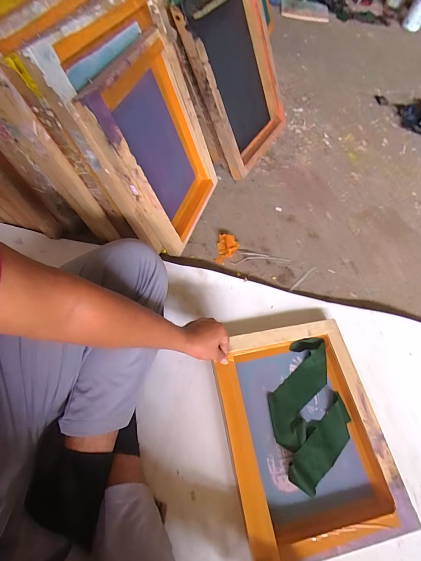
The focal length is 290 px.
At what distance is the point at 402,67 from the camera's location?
1.208m

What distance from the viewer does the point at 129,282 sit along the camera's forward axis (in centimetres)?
51.3

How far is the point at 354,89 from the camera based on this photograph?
47.31 inches

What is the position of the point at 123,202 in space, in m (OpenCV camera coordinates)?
(-0.197, -0.177, 0.653)

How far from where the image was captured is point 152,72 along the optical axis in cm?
64.4

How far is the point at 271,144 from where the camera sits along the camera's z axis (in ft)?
3.316

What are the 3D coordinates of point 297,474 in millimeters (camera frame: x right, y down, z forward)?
(172, 383, 571)

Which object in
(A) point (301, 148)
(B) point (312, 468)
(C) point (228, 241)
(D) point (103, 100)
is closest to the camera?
(D) point (103, 100)

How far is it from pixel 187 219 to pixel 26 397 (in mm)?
542

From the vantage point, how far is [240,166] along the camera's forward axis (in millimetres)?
927

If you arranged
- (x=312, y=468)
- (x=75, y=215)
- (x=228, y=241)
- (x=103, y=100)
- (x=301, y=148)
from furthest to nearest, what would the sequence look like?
(x=301, y=148) → (x=228, y=241) → (x=75, y=215) → (x=312, y=468) → (x=103, y=100)

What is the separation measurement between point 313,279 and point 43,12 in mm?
787

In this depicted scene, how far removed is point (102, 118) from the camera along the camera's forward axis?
515 mm

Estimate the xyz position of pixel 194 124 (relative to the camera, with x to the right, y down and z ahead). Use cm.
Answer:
(-4.4, -41.8, 77.7)

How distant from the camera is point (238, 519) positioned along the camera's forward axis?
1.763 ft

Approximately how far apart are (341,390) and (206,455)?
1.081ft

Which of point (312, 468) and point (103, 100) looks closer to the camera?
point (103, 100)

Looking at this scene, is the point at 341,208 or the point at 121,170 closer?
the point at 121,170

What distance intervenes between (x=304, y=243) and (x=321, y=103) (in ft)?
2.324

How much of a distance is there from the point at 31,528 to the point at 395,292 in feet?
3.045

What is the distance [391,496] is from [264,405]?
10.83 inches

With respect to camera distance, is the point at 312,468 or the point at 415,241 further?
the point at 415,241

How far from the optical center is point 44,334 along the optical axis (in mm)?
355
